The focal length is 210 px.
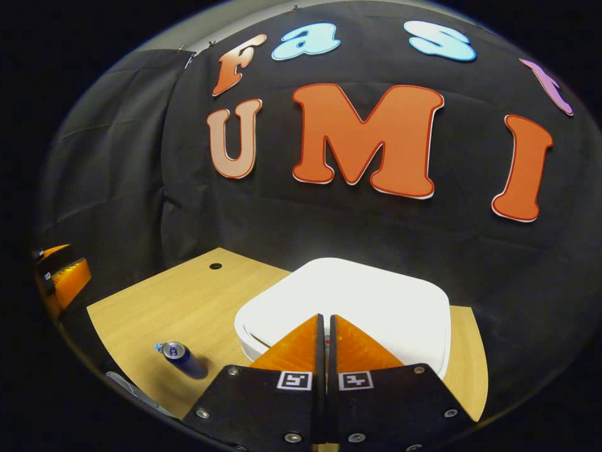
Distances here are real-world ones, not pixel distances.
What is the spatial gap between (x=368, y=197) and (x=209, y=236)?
2.421 feet

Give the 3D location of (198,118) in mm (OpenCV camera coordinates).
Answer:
(-455, -519, 660)

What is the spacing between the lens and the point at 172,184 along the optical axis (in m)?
0.762

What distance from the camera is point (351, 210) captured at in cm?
50.9

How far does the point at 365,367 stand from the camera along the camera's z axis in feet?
0.243

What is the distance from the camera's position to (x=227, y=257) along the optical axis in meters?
0.864

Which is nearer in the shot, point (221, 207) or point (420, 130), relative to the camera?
point (420, 130)

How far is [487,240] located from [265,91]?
778 millimetres

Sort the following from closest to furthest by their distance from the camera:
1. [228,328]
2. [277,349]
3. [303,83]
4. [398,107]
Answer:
[277,349] → [398,107] → [303,83] → [228,328]

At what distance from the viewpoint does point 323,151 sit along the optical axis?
47.2 centimetres

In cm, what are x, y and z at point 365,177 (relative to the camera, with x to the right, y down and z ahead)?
(15.1, -13.3, 44.9)

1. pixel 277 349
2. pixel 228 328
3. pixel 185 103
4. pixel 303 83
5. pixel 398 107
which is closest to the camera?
pixel 277 349

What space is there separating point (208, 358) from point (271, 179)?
0.608 m

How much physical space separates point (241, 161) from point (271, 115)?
8.22 inches

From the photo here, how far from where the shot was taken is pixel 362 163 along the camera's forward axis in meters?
0.435

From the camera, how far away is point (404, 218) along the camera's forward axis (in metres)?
0.442

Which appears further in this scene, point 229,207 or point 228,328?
point 229,207

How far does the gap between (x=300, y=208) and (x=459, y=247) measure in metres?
0.462

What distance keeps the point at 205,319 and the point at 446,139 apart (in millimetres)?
828

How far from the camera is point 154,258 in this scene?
734 mm

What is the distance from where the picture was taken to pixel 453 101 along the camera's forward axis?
0.827ft

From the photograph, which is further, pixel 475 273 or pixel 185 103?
pixel 185 103

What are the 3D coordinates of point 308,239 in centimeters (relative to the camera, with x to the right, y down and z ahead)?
(2.4, 4.8, 62.6)
